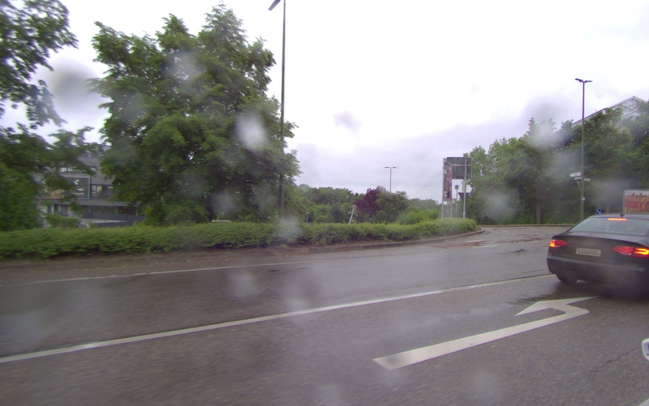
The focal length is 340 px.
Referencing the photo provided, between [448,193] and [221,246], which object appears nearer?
[221,246]

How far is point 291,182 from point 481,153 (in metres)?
50.2

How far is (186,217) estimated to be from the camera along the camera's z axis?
975 cm

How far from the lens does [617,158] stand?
31.6 metres

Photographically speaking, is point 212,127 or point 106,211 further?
point 106,211

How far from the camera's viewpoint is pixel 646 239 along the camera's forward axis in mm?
5326

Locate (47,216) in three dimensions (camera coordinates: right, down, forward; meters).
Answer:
(-6.44, 0.31, 8.02)

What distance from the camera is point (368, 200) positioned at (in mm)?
46804

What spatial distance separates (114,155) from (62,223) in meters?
3.00

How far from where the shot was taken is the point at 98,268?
7045 millimetres

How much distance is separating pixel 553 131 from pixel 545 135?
989 millimetres

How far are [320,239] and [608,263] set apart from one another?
7.04m

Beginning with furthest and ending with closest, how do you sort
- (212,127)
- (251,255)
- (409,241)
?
(409,241), (212,127), (251,255)

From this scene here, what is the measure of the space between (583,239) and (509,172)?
38248 mm

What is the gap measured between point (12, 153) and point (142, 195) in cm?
383

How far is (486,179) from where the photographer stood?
48.9 metres

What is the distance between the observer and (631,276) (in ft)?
17.2

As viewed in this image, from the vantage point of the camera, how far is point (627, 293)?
5.22 metres

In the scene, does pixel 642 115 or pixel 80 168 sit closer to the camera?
pixel 80 168

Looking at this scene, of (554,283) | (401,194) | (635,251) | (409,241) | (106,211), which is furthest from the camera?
(106,211)

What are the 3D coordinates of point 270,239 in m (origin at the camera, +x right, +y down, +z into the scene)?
(-1.59, 1.04, 10.05)

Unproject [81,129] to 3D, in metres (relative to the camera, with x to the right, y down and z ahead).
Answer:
(-7.26, -2.10, 10.31)

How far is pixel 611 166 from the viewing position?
3333 centimetres
